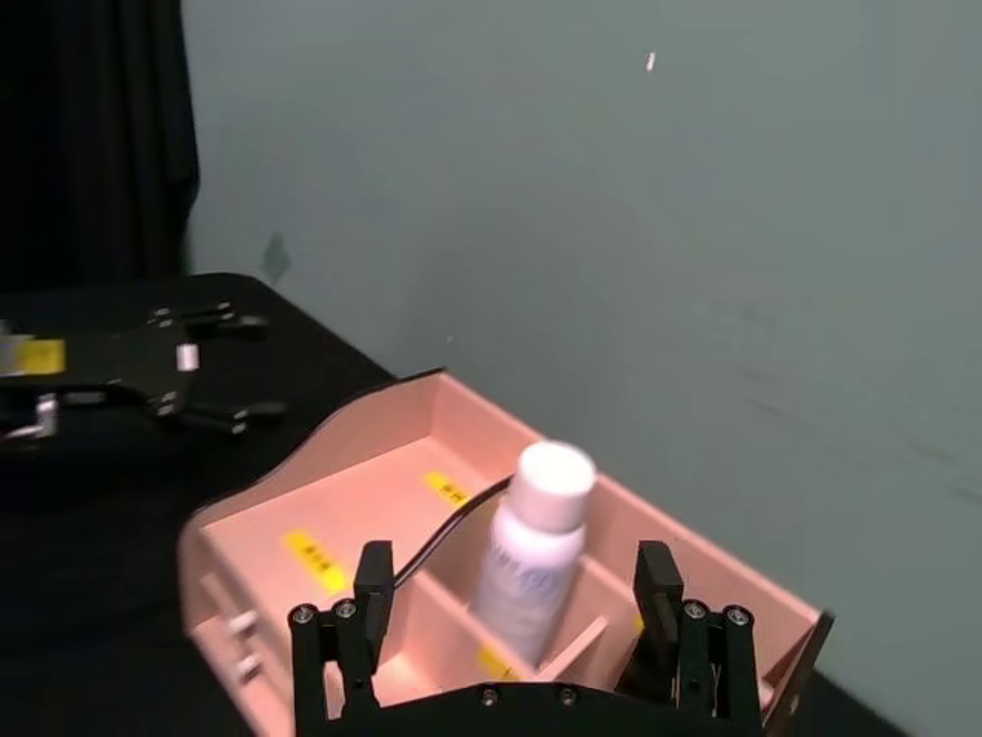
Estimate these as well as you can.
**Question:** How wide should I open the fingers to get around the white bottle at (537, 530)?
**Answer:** about 1.5 inches

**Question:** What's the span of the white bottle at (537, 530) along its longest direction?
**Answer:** about 3.9 inches

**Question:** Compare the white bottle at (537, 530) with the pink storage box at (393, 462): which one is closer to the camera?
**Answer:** the white bottle

